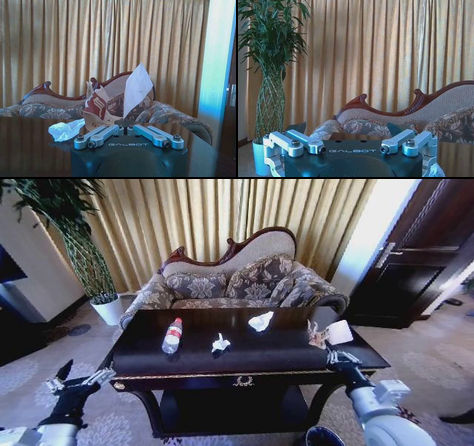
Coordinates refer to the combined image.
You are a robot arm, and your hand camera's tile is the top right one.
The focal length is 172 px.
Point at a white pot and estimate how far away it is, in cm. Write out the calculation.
Location: (259, 161)
Edges: (258, 144), (263, 176)
Span in the image = sqrt((263 - 258)**2 + (176 - 144)**2) = 32 px
True span ~ 35.2 cm
Distance from the camera = focal length * true span / span in the image = 172 * 35.2 / 32 = 189.2 cm
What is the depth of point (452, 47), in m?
2.23
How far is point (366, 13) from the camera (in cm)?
236.9
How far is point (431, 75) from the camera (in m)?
2.26
